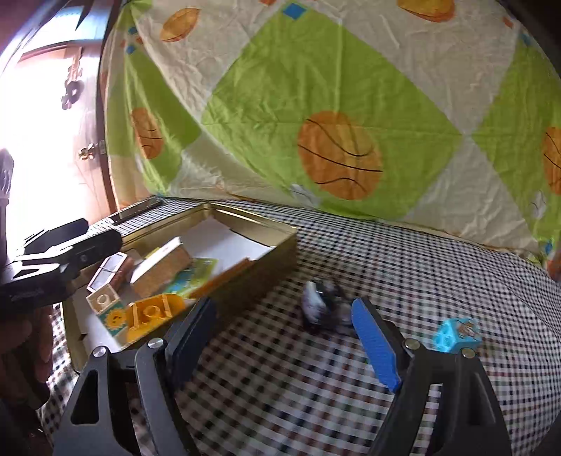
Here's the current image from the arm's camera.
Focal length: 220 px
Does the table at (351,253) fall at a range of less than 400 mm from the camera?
yes

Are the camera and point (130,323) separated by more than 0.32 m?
no

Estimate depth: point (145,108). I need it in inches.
16.5 in

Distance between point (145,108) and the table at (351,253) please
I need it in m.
0.625 m

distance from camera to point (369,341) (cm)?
8.4 cm

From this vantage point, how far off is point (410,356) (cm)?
6.2 cm

